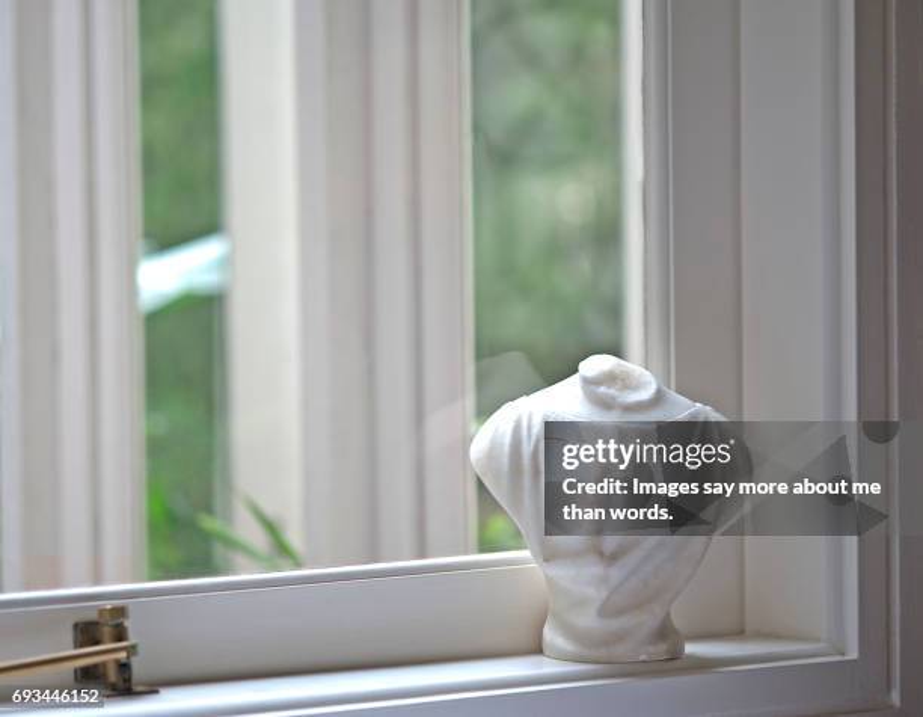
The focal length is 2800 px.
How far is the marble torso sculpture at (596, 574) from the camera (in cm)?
140.4
